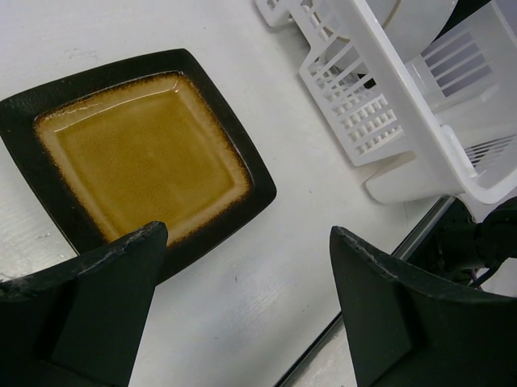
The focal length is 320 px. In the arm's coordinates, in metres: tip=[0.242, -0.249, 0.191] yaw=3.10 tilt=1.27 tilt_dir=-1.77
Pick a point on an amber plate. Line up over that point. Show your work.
Amber plate: at (20, 110)
Spot straight below the gripper: (171, 267)
Gap right in the picture ≈ -0.134 m
Gap up in the picture ≈ 0.115 m
Picture right, in the arm's axes = (cos(yaw), sin(yaw)) = (cos(3.10), sin(3.10)) = (-0.999, 0.042)
Picture up, in the arm's axes = (-sin(yaw), cos(yaw)) = (-0.042, -0.999)
Move = gap right × picture right + gap up × picture up = -0.134 × (-0.999, 0.042) + 0.115 × (-0.042, -0.999) = (0.129, -0.121) m
Goal = tip + move = (0.242, -0.249) + (0.129, -0.121) = (0.371, -0.370) m
Length of the move = √(0.129² + (-0.121)²) = 0.177 m
Already lined up (within 0.02 m)? 0.177 ≥ 0.02, so no
